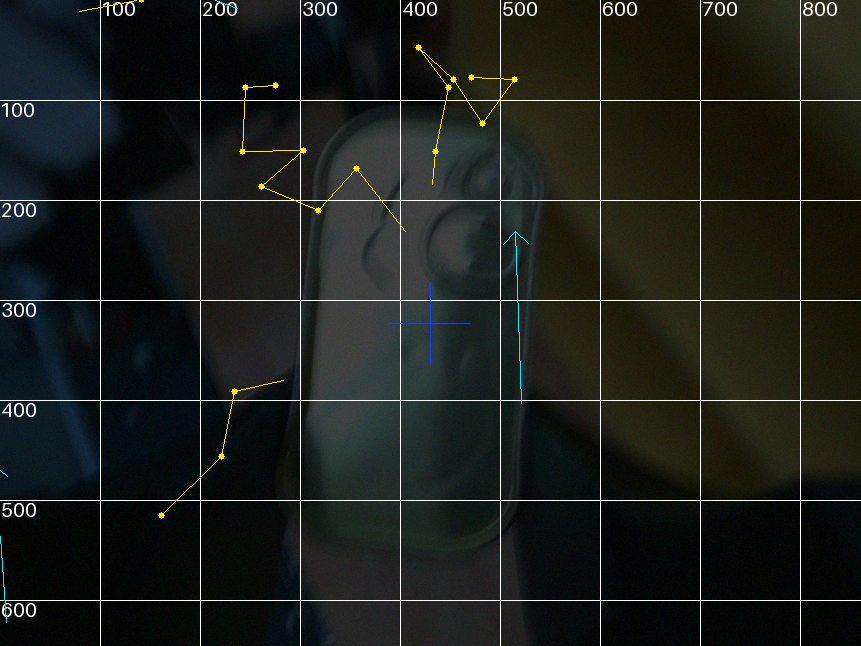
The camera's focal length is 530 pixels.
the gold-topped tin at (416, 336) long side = 10.2 cm.
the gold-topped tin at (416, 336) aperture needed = 5.3 cm.
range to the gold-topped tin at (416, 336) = 11.9 cm.
